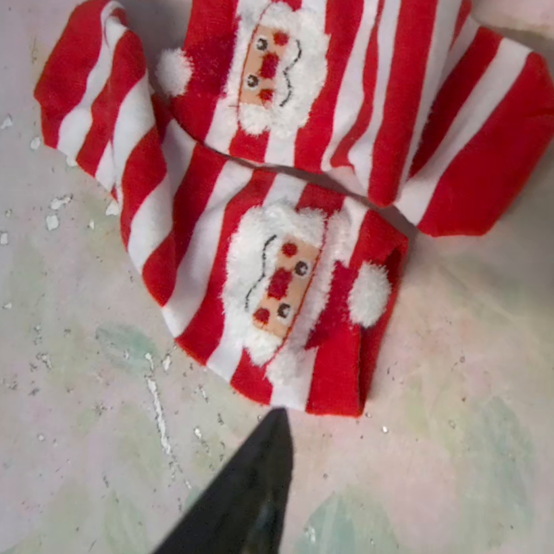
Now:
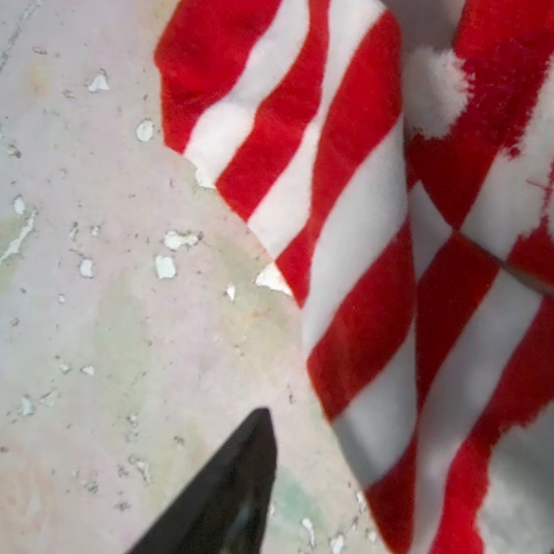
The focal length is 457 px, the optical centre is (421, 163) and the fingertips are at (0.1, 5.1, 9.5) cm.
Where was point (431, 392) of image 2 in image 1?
[192, 236]
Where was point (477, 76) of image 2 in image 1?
[194, 58]
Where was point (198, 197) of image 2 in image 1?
[69, 173]
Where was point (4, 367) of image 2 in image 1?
out of view
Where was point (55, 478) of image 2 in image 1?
out of view
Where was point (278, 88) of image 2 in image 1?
[102, 94]
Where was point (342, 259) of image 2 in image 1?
[133, 175]
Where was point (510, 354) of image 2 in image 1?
[232, 201]
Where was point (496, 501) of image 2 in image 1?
[230, 281]
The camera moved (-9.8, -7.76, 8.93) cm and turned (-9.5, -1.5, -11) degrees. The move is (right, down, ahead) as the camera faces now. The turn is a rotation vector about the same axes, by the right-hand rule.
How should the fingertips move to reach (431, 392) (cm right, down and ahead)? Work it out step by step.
Match in image 1: (192, 236)
Lens distortion: small
With the camera's turn undone = (192, 236) rotated by (9.5, 1.5, 11) degrees = (205, 117)
Shift in y = 117 - 392 = -275 px
Pixels from centre = 117 - 163 = -46 px
Depth = (focal length * move down - pixels from centre * move ahead) / shift = (457 * (-7.76) - (-46) * 8.93) / (-275) = (-3546.32 - (-410.78)) / (-275) = -3135.54 / (-275) = 11.4 cm
Right of the camera ≈ 0.2 cm
Down from the camera ≈ 5.3 cm
Offset = (right, down, depth) - fingertips = (0.2, 5.3, 11.4) - (0.1, 5.1, 9.5) = (0.1, 0.2, 1.9) cm
Between the fingers? no
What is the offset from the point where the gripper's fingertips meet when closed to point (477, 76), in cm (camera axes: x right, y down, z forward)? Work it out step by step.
Match in image 1: (194, 58)
Lens distortion: small
With the camera's turn undone = (194, 58) rotated by (9.5, 1.5, 11) degrees = (228, -67)
Shift in x = 228 - 477 = -249 px
Pixels from centre = 228 - 421 = -193 px
Depth = (focal length * move right - pixels from centre * move ahead) / shift = (457 * (-9.8) - (-193) * 8.93) / (-249) = (-4478.6 - (-1723.49)) / (-249) = -2755.11 / (-249) = 11.1 cm
Right of the camera = (x - centre x) * depth / focal length = (477 - 421) * 11.1 / 457 = 1.4 cm
Down from the camera = (y - centre y) * depth / focal length = (76 - 163) * 11.1 / 457 = -2.1 cm
Offset = (right, down, depth) - fingertips = (1.4, -2.1, 11.1) - (0.1, 5.1, 9.5) = (1.3, -7.2, 1.6) cm
Between the fingers? no
